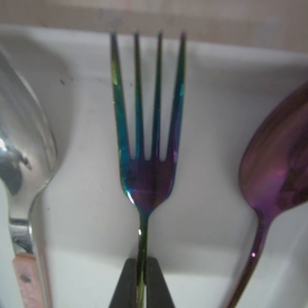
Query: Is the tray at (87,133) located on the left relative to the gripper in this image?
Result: yes
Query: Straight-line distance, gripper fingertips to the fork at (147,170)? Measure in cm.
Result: 5.4 cm
